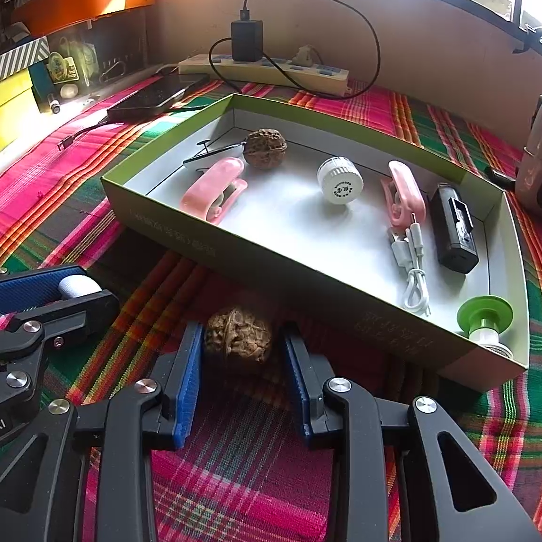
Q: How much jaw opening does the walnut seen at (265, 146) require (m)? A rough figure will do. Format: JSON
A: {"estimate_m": 0.03}
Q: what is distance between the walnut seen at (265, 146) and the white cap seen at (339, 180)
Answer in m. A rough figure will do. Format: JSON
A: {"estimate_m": 0.06}
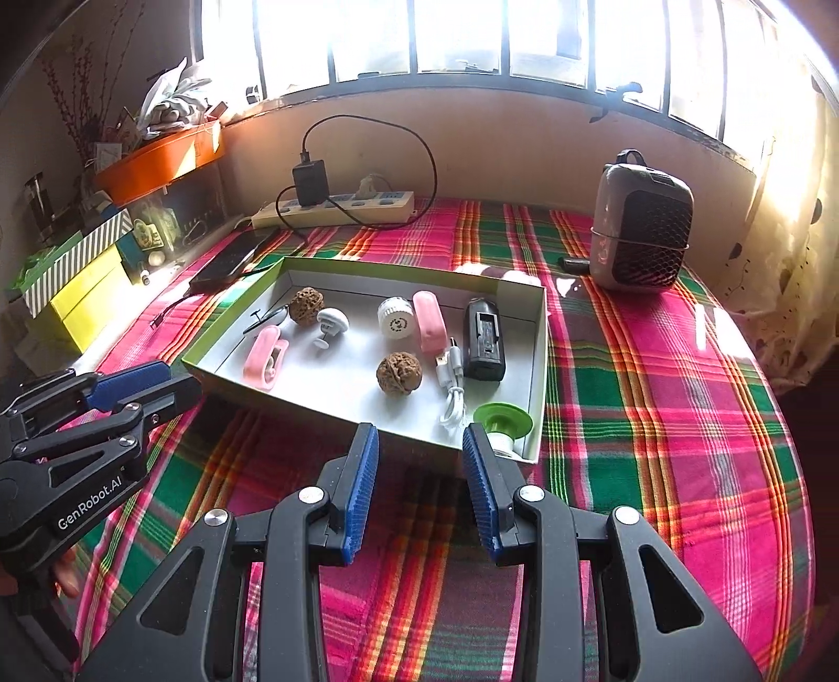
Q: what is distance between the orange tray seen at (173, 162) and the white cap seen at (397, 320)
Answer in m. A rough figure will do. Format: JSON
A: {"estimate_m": 0.47}
